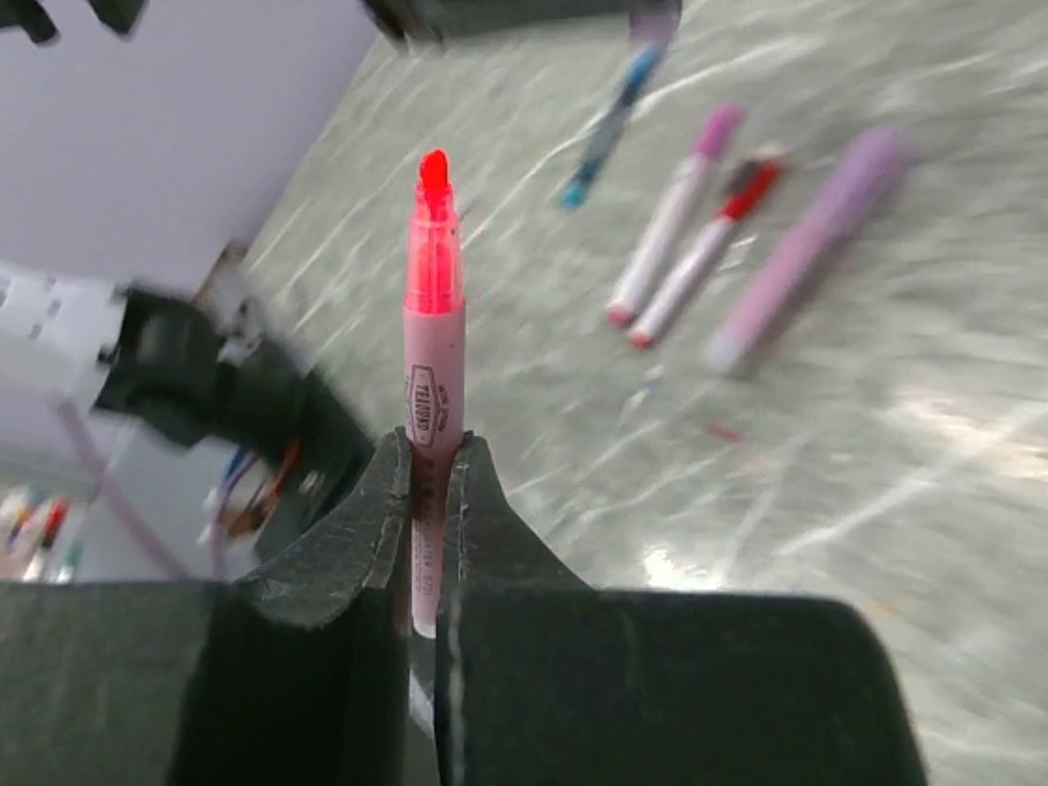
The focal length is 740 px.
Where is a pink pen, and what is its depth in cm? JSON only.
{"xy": [871, 169], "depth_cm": 28.9}
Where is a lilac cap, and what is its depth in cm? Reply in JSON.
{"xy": [725, 120], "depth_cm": 36.6}
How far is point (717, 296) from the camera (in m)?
0.338
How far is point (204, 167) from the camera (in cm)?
72.2
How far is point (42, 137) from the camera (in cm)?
64.5
